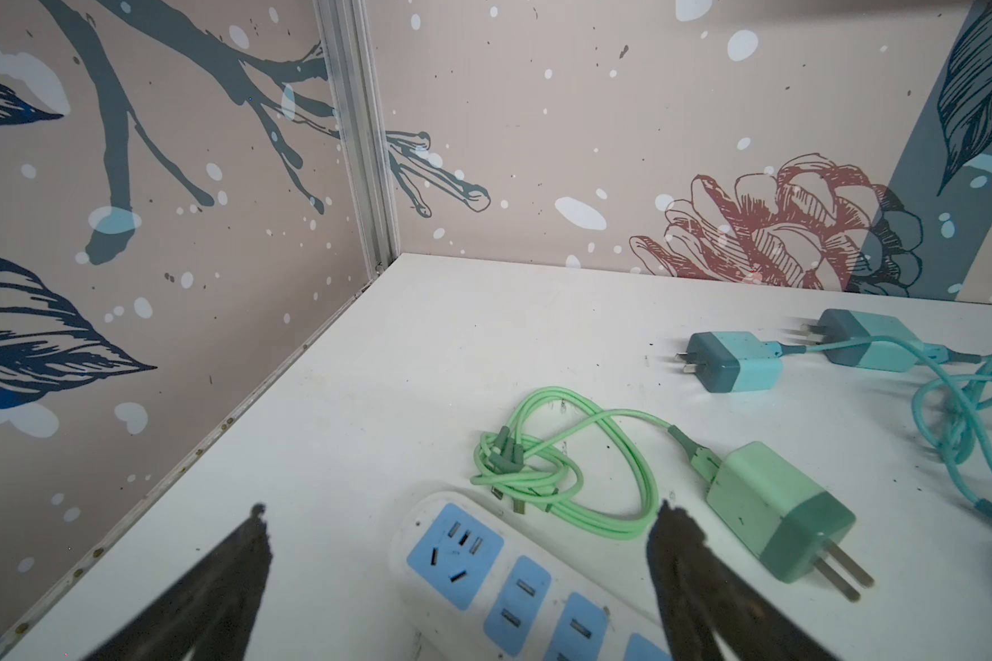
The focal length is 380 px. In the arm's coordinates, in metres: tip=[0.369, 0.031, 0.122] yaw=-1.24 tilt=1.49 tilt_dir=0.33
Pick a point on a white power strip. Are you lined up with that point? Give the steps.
White power strip: at (496, 601)
Spot straight below the gripper: below the image
Error right in the image ~ 0.014 m
Error up in the image ~ 0.023 m
Image right, in the arm's axes = (cos(yaw), sin(yaw)) = (cos(-1.24), sin(-1.24)) = (0.325, -0.946)
Image up, in the arm's axes = (-sin(yaw), cos(yaw)) = (0.946, 0.325)
Move = error right * image right + error up * image up = 0.014 * (0.325, -0.946) + 0.023 * (0.946, 0.325) = (0.026, -0.006) m
Goal = tip + move = (0.369, 0.031) + (0.026, -0.006) = (0.395, 0.025) m
Length of the move = sqrt(0.026**2 + (-0.006)**2) = 0.027 m
Lined up (within 0.02 m)? 0.027 >= 0.02, so no
